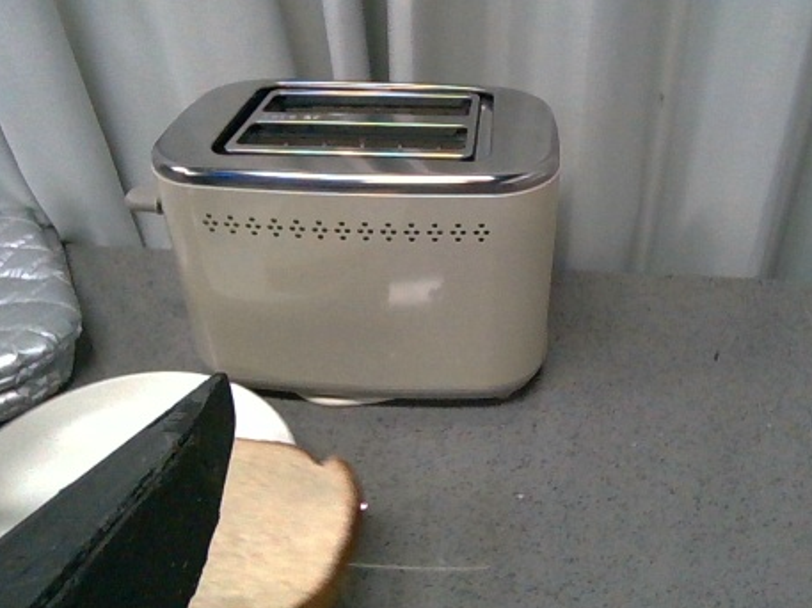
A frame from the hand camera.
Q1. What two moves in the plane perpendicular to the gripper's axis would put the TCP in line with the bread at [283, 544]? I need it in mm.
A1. Left by 84 mm, down by 209 mm

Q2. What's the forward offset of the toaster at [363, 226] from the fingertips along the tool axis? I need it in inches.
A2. ~11.0 in

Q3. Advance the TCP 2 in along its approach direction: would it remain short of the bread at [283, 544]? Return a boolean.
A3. True

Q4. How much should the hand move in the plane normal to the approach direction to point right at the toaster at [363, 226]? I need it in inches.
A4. Left by 2.4 in, down by 5.2 in

